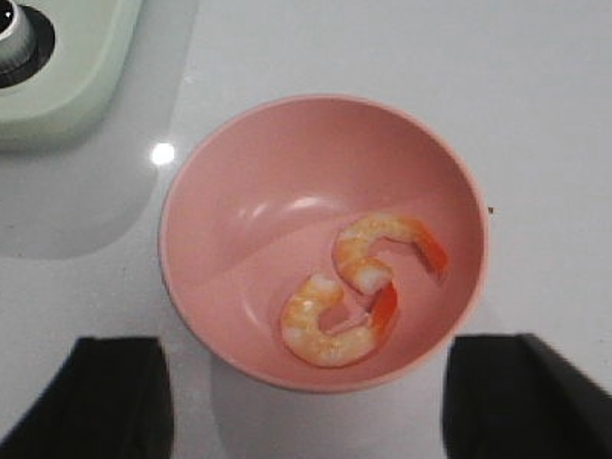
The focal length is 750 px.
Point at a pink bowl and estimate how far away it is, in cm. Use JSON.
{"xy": [258, 203], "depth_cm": 35.4}
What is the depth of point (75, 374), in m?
0.10
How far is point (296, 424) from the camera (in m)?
0.33
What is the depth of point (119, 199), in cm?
38.5
